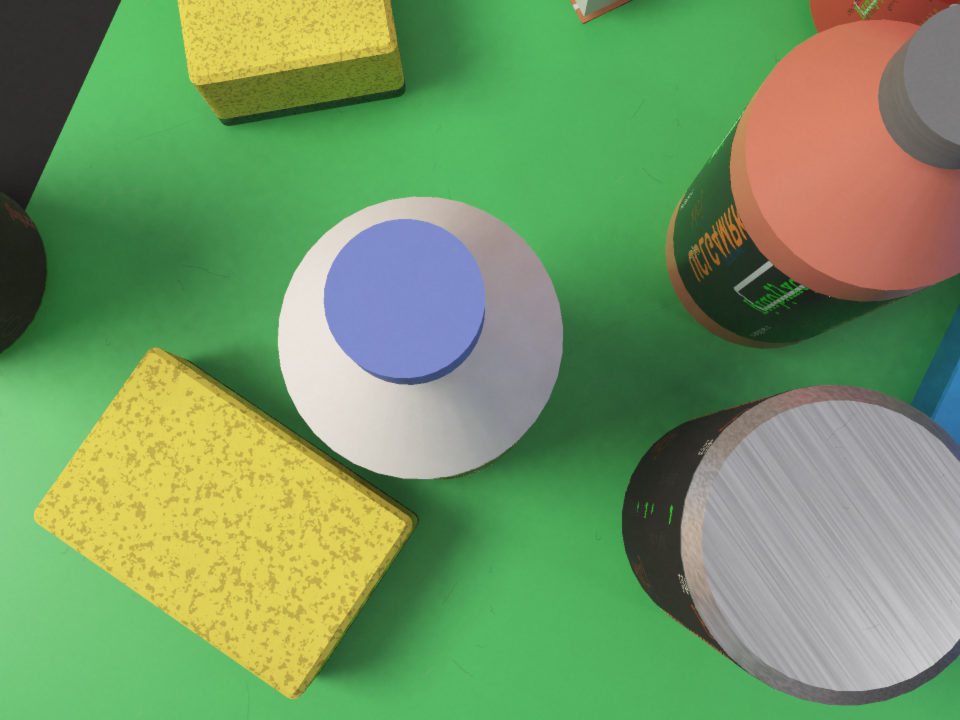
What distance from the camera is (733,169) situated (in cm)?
25.7

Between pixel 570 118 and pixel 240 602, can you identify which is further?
pixel 570 118

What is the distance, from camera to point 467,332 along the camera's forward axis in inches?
7.34

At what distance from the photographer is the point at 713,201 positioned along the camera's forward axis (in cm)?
27.9

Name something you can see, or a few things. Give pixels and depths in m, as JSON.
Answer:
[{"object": "can", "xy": [807, 540], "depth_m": 0.232}]

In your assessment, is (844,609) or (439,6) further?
(439,6)

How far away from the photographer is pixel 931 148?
0.665 feet

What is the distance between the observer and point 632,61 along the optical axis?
0.361 meters

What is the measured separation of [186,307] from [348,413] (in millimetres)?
153

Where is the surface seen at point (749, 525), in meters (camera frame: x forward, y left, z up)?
(0.233, -0.062, -0.038)

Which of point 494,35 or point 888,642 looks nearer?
point 888,642

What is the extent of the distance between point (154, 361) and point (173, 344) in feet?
0.117

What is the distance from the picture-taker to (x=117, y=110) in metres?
0.359

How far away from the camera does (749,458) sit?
0.234 metres

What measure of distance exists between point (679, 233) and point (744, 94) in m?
0.069

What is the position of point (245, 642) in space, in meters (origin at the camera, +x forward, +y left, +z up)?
(0.304, 0.071, -0.085)

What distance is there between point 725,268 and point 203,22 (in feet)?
0.591

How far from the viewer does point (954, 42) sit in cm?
19.9
